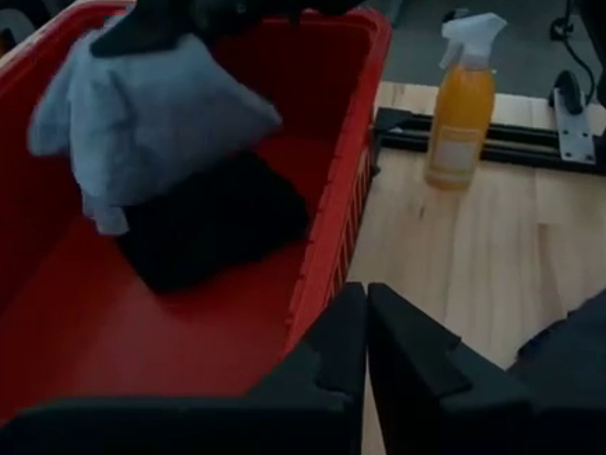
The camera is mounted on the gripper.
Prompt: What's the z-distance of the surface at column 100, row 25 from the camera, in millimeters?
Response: 643 millimeters

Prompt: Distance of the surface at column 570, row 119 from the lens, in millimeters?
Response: 735 millimeters

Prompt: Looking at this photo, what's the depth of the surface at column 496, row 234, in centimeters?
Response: 62.7 centimeters

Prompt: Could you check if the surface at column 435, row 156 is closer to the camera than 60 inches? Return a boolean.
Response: true

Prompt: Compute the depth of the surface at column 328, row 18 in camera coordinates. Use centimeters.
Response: 56.2 centimeters

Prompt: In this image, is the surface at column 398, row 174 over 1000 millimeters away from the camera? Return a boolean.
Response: false

